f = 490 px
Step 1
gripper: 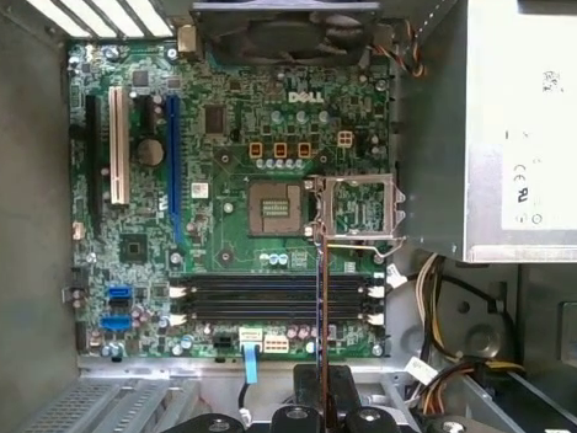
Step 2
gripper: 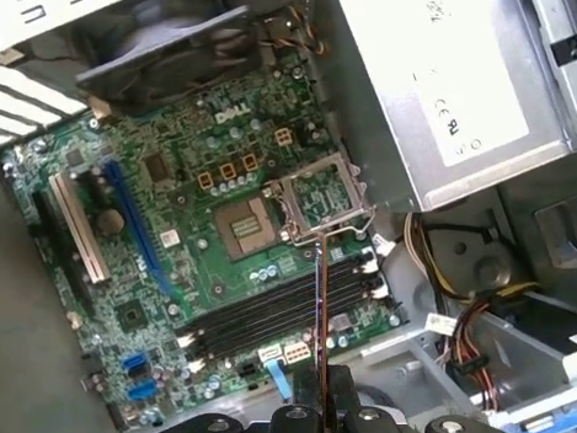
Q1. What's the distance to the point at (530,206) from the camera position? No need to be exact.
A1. 34 cm

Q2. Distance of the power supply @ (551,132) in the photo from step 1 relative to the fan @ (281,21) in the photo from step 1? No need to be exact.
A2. 14 cm

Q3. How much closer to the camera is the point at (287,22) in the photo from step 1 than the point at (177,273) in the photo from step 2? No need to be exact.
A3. 12 cm

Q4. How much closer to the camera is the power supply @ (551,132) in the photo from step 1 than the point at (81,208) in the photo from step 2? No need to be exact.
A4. 14 cm

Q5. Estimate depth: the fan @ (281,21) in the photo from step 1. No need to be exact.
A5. 26 cm

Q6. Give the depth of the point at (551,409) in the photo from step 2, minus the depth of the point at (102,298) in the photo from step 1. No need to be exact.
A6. -15 cm

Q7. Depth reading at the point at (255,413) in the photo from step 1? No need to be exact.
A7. 39 cm

